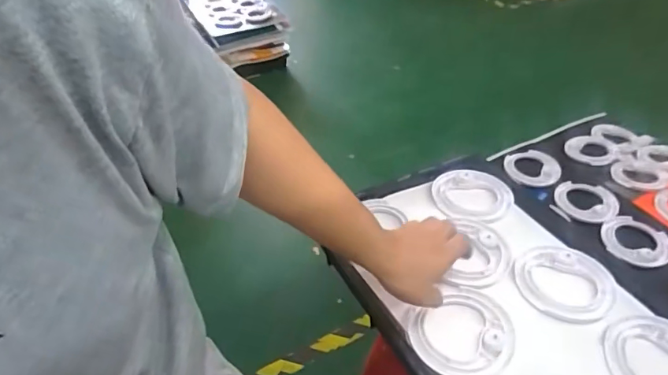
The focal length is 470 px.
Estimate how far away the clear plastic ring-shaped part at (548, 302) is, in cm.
66.2
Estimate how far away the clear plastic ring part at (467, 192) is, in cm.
79.9
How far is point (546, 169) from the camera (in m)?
1.207
